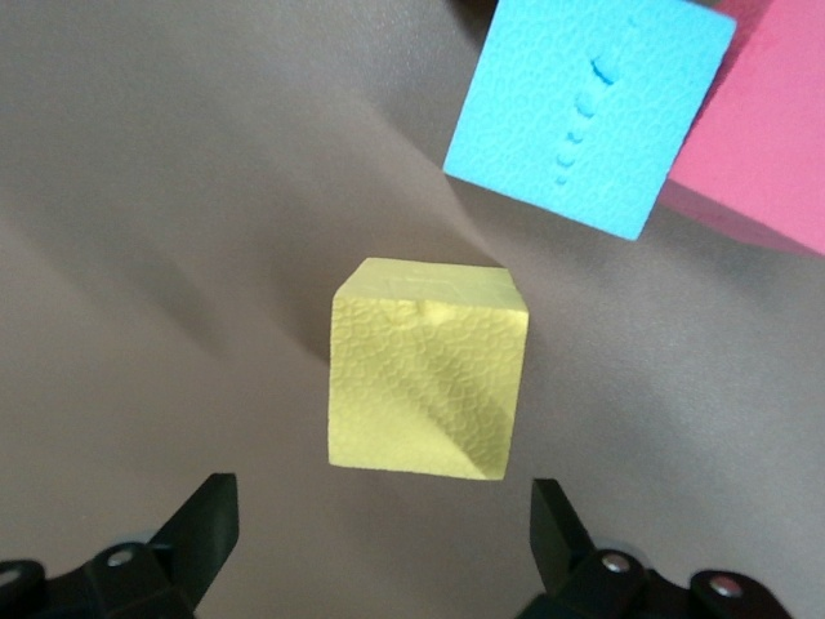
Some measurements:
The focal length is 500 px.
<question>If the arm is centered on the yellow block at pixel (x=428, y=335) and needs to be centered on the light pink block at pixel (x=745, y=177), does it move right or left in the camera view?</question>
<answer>right</answer>
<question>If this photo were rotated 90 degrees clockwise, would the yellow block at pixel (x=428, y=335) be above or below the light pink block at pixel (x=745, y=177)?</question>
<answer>above</answer>
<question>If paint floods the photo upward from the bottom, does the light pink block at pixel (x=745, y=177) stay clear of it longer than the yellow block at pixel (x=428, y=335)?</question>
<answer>yes</answer>
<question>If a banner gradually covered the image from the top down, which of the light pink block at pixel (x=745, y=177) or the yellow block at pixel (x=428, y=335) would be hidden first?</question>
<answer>the light pink block</answer>
